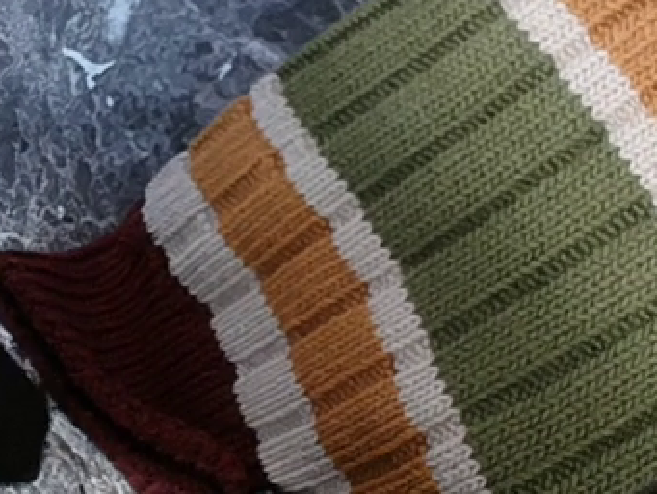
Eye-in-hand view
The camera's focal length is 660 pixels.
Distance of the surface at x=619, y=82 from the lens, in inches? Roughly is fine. It's about 3 inches away.
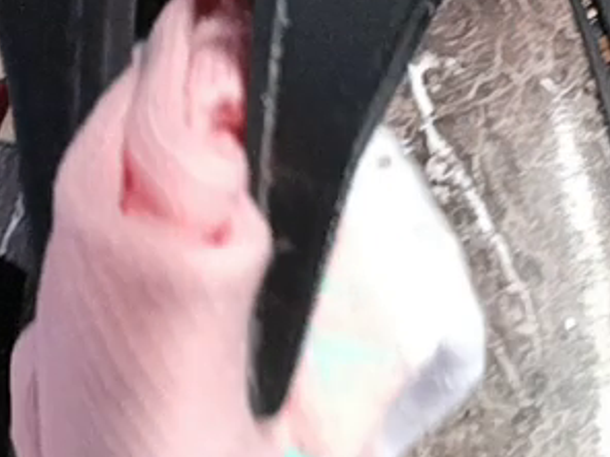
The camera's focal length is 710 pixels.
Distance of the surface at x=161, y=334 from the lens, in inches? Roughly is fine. It's about 2 inches away.
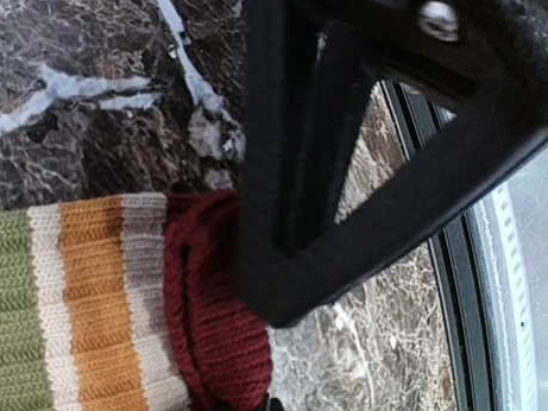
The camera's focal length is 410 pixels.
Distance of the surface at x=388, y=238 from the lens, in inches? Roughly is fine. It's about 3 inches away.
